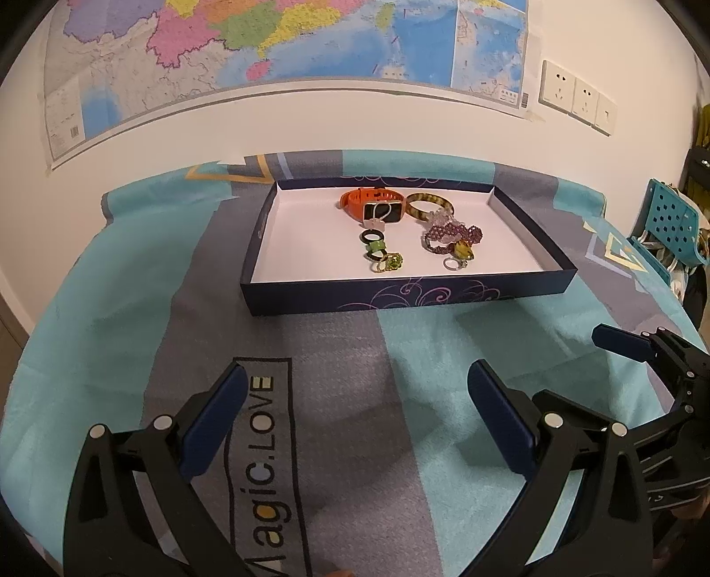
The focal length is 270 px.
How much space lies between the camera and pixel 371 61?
0.28 m

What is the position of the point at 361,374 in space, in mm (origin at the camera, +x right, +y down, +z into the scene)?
(3, 55, 164)

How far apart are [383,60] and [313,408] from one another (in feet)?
1.36

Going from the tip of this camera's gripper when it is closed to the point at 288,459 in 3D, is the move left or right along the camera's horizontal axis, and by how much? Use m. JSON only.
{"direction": "left", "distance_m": 0.036}

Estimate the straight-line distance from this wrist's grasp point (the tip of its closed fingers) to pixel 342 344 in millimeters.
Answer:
50

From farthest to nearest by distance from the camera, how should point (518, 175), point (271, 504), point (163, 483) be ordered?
point (518, 175), point (271, 504), point (163, 483)

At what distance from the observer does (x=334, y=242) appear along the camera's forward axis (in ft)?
0.86

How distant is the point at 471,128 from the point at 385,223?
0.25 metres

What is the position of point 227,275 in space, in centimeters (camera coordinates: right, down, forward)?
(-11.5, -1.0, 22.2)

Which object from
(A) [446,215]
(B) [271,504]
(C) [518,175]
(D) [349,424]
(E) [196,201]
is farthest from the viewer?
(C) [518,175]

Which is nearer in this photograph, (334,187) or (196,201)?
(334,187)

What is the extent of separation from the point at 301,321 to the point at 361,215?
0.463ft

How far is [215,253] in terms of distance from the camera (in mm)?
244

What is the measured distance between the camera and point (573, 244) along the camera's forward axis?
0.955ft

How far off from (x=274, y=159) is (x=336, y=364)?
1.025 ft

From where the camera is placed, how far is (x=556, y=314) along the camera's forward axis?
20.3 centimetres

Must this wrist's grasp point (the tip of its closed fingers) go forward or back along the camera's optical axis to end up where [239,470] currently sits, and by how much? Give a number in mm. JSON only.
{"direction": "back", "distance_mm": 19}

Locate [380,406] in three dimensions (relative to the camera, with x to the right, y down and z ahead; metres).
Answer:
(0.014, 0.070, 0.148)

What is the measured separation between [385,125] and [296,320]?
31.7 centimetres

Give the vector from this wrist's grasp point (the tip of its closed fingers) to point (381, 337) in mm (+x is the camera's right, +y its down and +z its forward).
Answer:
(17, 0, 55)

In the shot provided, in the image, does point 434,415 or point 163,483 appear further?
point 434,415

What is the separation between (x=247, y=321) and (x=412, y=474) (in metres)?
0.15

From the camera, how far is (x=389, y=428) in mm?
138

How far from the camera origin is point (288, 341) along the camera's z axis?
0.586ft

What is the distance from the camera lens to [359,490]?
111mm

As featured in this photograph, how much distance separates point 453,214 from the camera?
12.53 inches

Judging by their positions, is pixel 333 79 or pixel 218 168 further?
pixel 218 168
